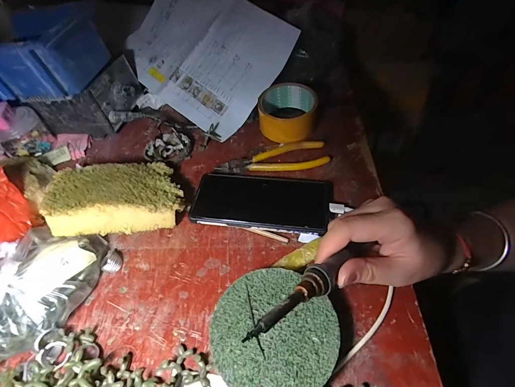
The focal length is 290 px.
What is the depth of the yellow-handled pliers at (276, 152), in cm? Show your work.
Opposite edges: (213, 169), (330, 156)
Real span parallel to the image plane ≈ 16.5 cm
Span in pixels = sqrt((330 - 213)^2 + (169 - 156)^2) = 118 px
Depth = focal length * real span / span in pixels = 290 * 16.5 / 118 = 40.6 cm
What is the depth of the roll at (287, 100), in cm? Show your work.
Opposite edges: (288, 82), (287, 142)
Real span parallel to the image plane ≈ 9.2 cm
Span in pixels = sqrt((288 - 287)^2 + (142 - 82)^2) = 60 px
Depth = focal length * real span / span in pixels = 290 * 9.2 / 60 = 44.5 cm
